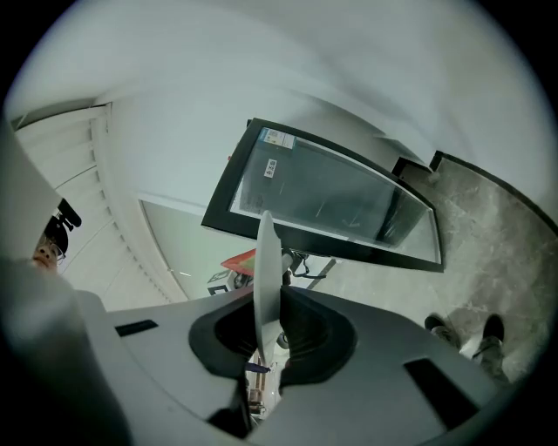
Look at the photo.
Can you tell how far pixel [296, 118] is from the camera? Measure in millimetres.
661
In three-dimensional space, how far apart are pixel [336, 113] and pixel [296, 118]? Measure in millimetres.
251
Of pixel [328, 104] and pixel [258, 317], which lies nearer to the camera?
pixel [258, 317]
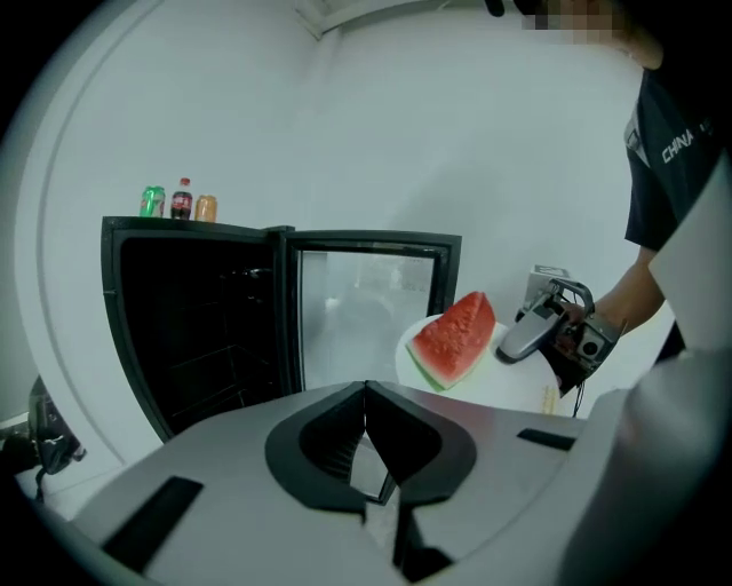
Can you tell how far pixel [244, 219] is from the camera? Measure in millimetres.
593
In three-dimensional space, how far apart are pixel [244, 219] and pixel [432, 191]? Measure in millimetres.
736
Of pixel [496, 275] and pixel [281, 308], which lies nearer to the camera?
pixel [281, 308]
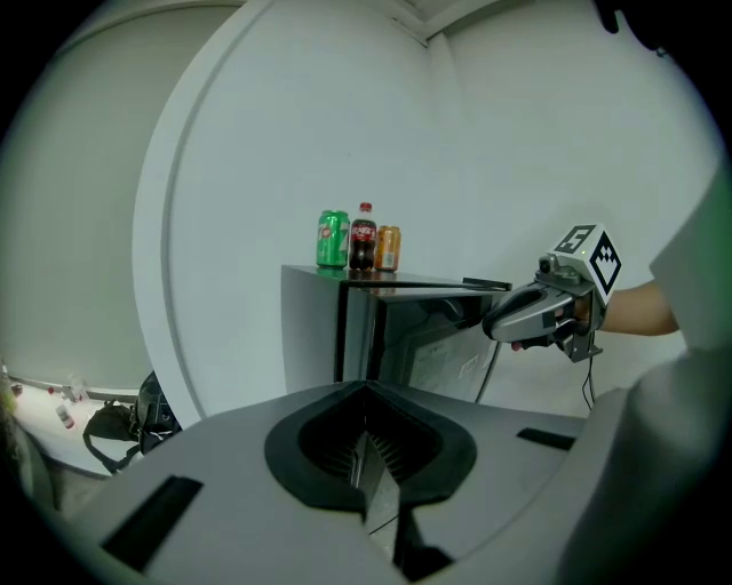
Can you tell how far the fridge at [399, 331] is from the camera? Measure in millimetres.
120
In three-dimensional space, how far apart are the fridge at [399, 331] and pixel [236, 322]? Measure in millimetres.
483
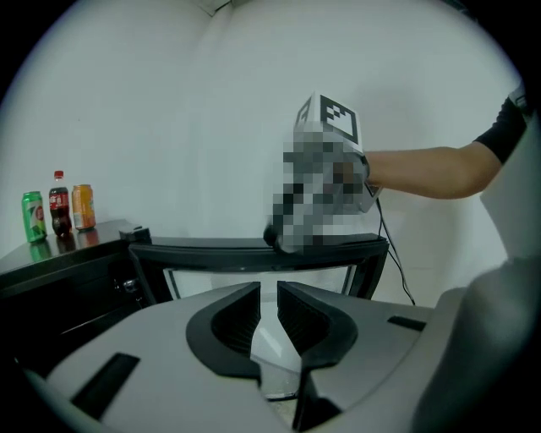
Can you tell how far pixel [355, 124] is from the camera? Measure in millimetres.
117
In three-dimensional space, how far apart are pixel [293, 318] and pixel [355, 124]? Measure in millimetres.
210
